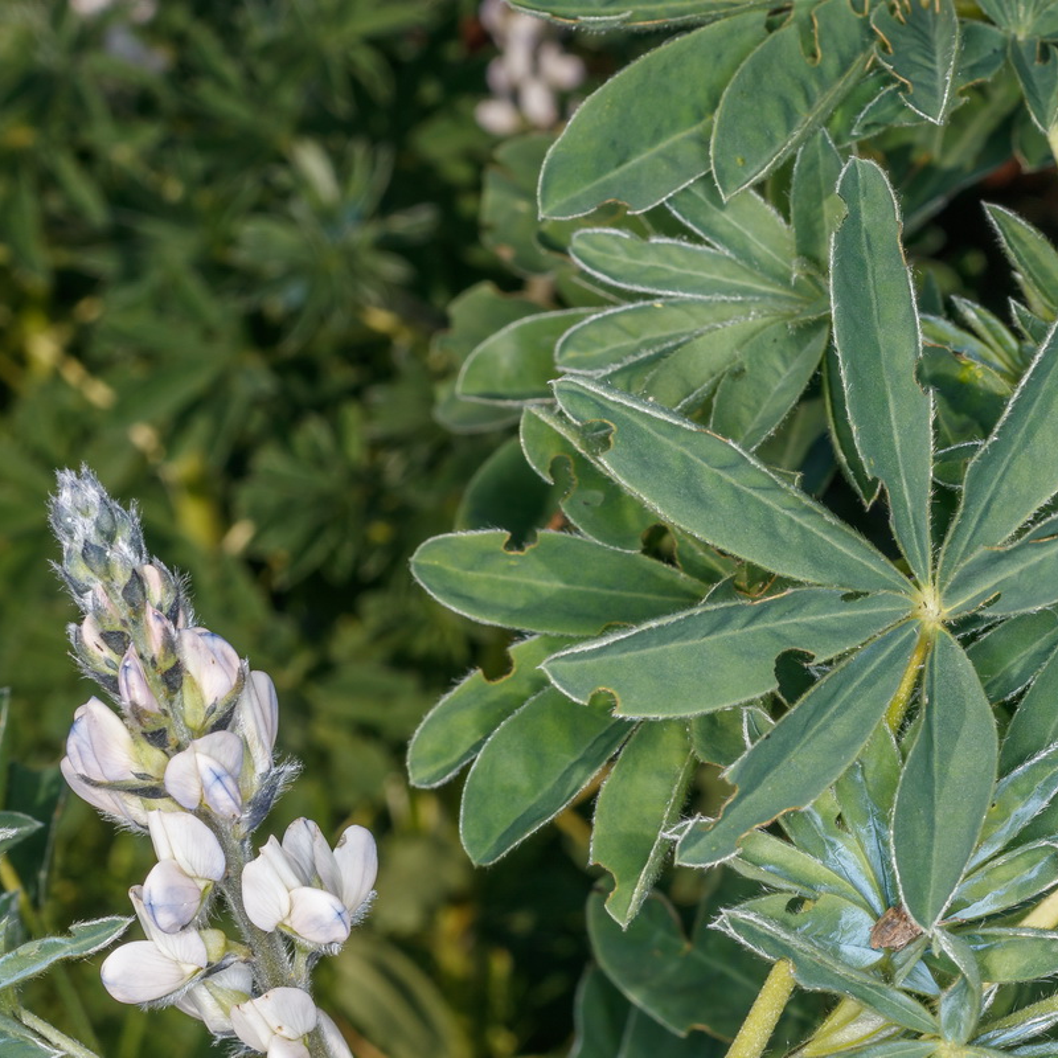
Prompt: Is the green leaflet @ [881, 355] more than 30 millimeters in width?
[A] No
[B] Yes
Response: [A] No

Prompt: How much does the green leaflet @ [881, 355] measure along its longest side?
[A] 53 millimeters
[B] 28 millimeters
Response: [A] 53 millimeters

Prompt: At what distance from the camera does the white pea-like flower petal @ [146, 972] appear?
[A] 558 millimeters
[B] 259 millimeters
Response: [B] 259 millimeters

